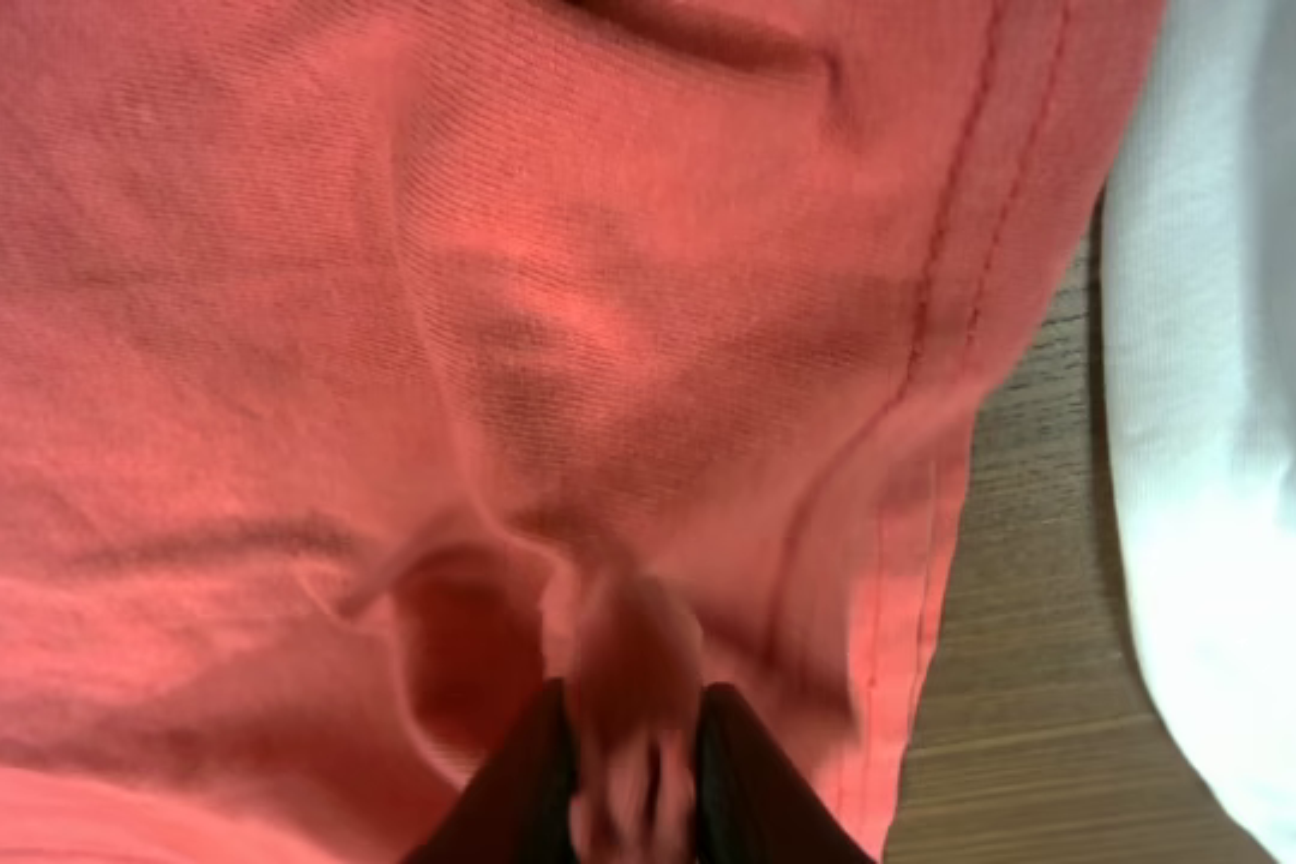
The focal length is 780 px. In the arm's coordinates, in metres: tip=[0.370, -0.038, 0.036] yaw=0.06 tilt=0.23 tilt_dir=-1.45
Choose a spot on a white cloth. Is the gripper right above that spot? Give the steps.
White cloth: at (1268, 178)
Going straight down, the gripper lands at: (647, 548)
Gap right in the picture: about 0.075 m
Gap up in the picture: about 0.053 m
Picture right, in the arm's axes = (cos(yaw), sin(yaw)) = (cos(0.06), sin(0.06)) = (0.998, 0.060)
Picture up, in the arm's axes = (-sin(yaw), cos(yaw)) = (-0.060, 0.998)
Move = gap right * picture right + gap up * picture up = 0.075 * (0.998, 0.060) + 0.053 * (-0.060, 0.998) = (0.072, 0.057) m
New position = tip + move = (0.370, -0.038) + (0.072, 0.057) = (0.442, 0.019) m
Length of the move = sqrt(0.072^2 + 0.057^2) = 0.092 m
Lined up (within 0.02 m)? 0.092 >= 0.02, so no
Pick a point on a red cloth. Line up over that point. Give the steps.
Red cloth: at (435, 308)
Going straight down, the gripper lands at: (647, 548)
Gap right in the picture: about -0.028 m
Gap up in the picture: about 0.035 m
Picture right, in the arm's axes = (cos(yaw), sin(yaw)) = (cos(0.06), sin(0.06)) = (0.998, 0.060)
Picture up, in the arm's axes = (-sin(yaw), cos(yaw)) = (-0.060, 0.998)
Move = gap right * picture right + gap up * picture up = -0.028 * (0.998, 0.060) + 0.035 * (-0.060, 0.998) = (-0.030, 0.033) m
New position = tip + move = (0.370, -0.038) + (-0.030, 0.033) = (0.340, -0.005) m
Length of the move = sqrt((-0.030)^2 + 0.033^2) = 0.045 m
Lined up to begin with (within 0.02 m)? 0.045 >= 0.02, so no
